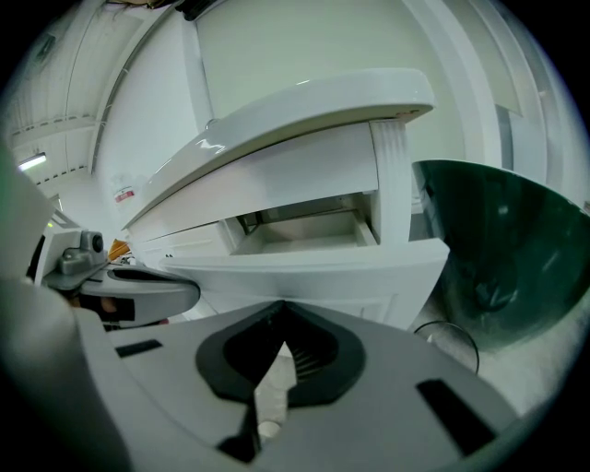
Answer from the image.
| the point at (272, 158) distance to camera (centimeters) | 18.7 |
| the point at (359, 234) distance to camera (centimeters) | 23.9 |
| the point at (277, 130) distance to camera (centimeters) | 13.8 |
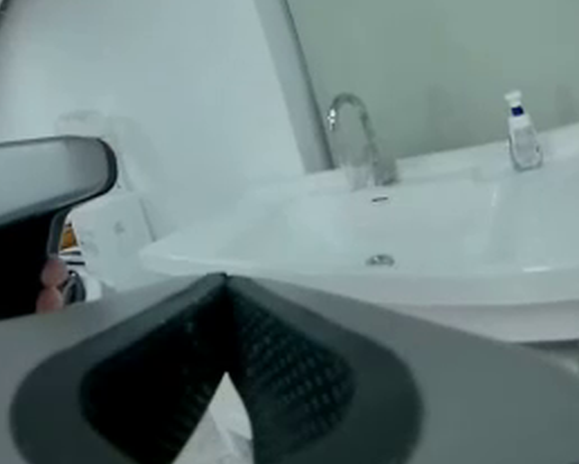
| the sink at (454, 216) distance to camera (centimeters) | 67.4 |
| the point at (387, 7) distance to camera (centimeters) | 84.4 |
| the point at (306, 276) distance to camera (centimeters) | 56.3 |
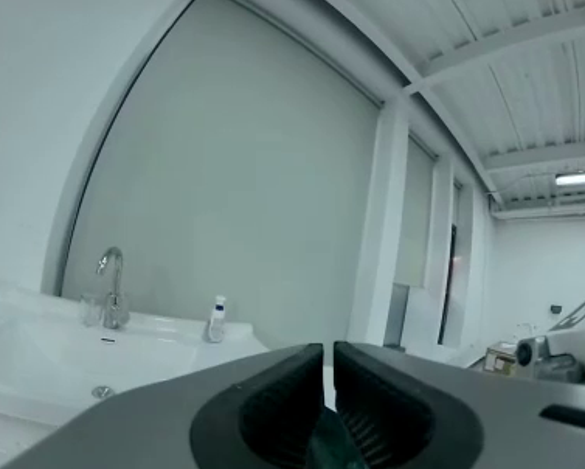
| the point at (120, 193) distance to camera (centimeters) | 85.4 |
| the point at (270, 340) distance to camera (centimeters) | 117.8 |
| the point at (342, 83) distance to camera (centimeters) | 152.9 |
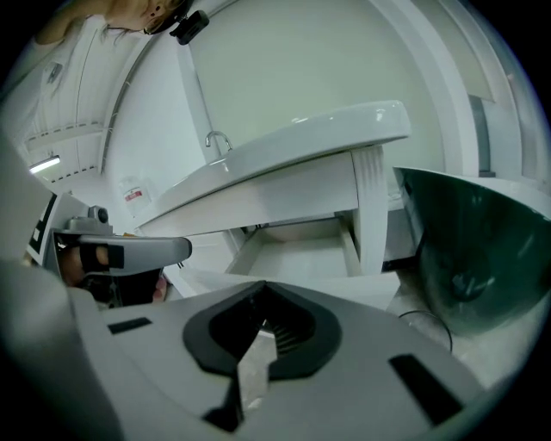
| the drawer at (296, 253) distance to camera (centimeters) | 32.8 |
| the point at (254, 185) distance to camera (centimeters) | 23.3 |
| the point at (264, 226) distance to camera (centimeters) | 39.0 |
